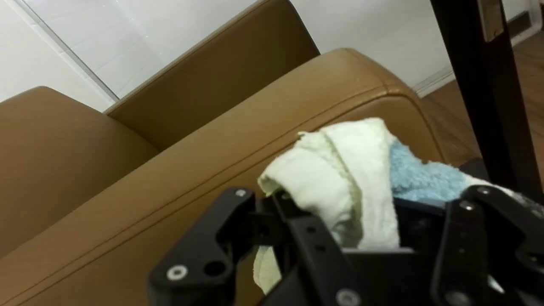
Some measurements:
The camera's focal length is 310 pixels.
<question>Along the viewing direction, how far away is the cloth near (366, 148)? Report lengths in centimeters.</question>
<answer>12.9</answer>
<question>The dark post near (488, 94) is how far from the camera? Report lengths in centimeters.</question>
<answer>48.3</answer>
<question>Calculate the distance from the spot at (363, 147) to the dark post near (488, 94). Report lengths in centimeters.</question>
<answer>47.1</answer>
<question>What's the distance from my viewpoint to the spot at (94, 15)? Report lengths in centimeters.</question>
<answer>141.0</answer>
